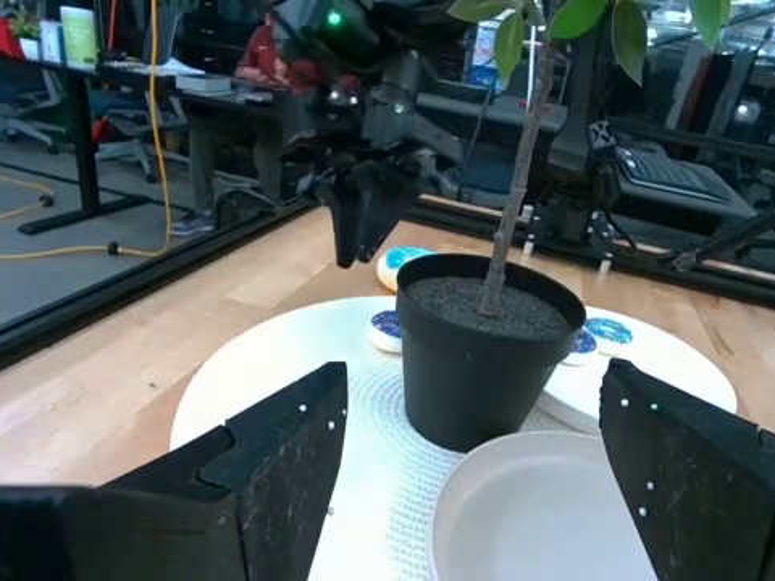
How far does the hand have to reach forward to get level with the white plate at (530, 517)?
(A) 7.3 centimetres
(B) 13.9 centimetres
B

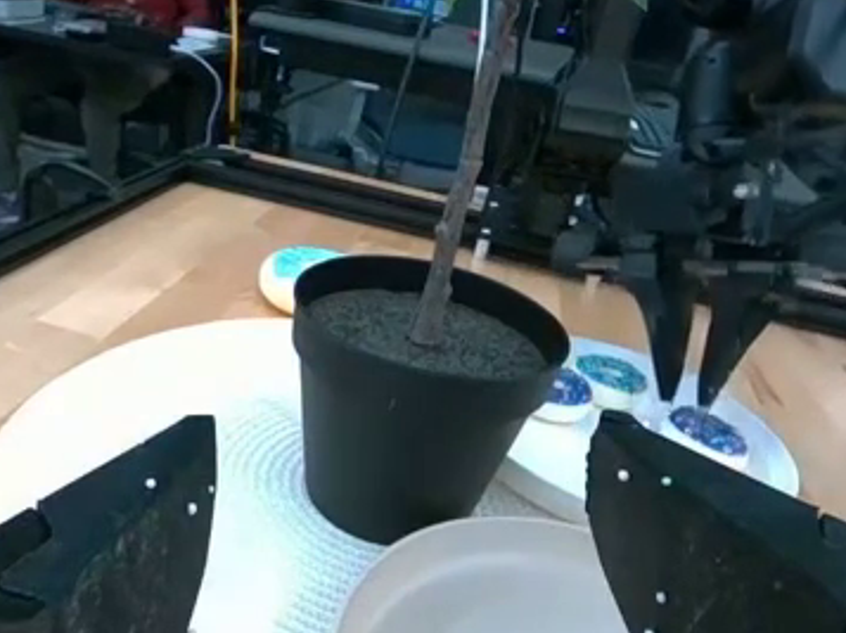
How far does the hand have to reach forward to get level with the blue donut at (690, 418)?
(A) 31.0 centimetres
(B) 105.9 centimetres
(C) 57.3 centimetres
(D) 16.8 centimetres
A

